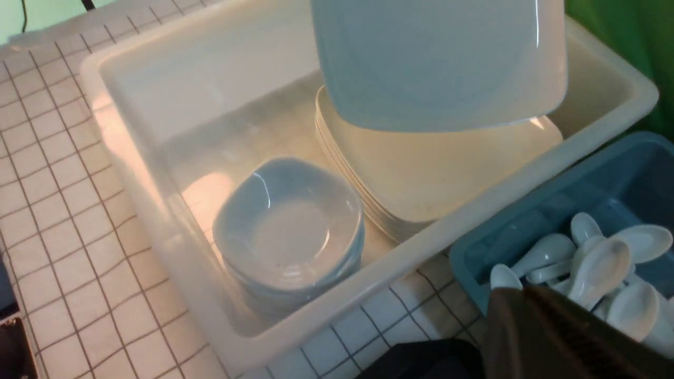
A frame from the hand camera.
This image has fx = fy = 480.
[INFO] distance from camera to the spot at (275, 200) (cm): 47.3
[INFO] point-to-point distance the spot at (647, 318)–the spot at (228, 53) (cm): 56.6
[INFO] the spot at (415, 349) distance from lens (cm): 49.2
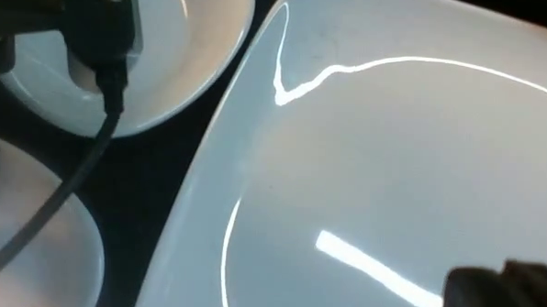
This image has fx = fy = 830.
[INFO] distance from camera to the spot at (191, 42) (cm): 40.5
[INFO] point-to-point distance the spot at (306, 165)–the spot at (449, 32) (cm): 9.4
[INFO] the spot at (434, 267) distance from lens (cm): 37.4
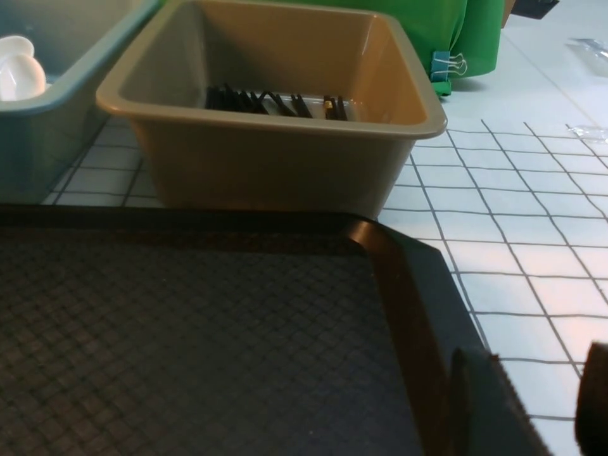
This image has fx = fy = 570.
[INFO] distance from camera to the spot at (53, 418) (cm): 26.6
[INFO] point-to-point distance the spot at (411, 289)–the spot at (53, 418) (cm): 19.5
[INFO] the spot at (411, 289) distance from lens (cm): 33.2
